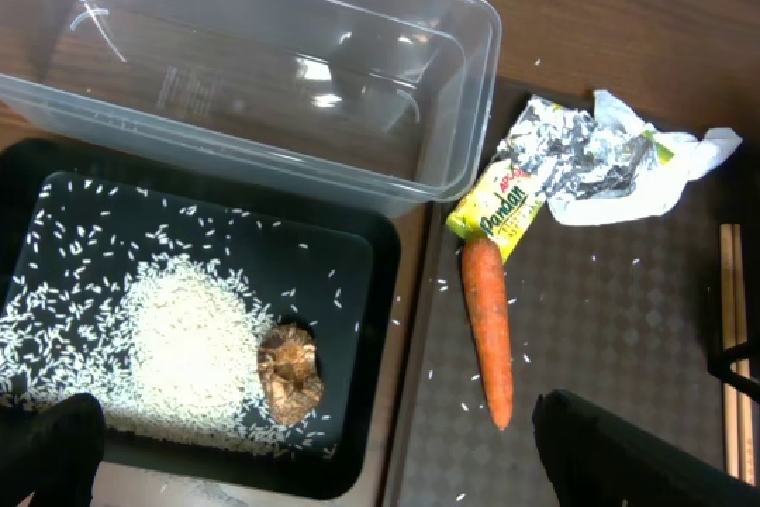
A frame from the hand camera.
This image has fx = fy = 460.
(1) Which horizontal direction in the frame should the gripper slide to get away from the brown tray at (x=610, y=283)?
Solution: left
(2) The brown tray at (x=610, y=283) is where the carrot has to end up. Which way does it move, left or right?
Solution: right
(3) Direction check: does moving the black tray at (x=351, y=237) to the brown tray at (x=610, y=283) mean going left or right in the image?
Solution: right
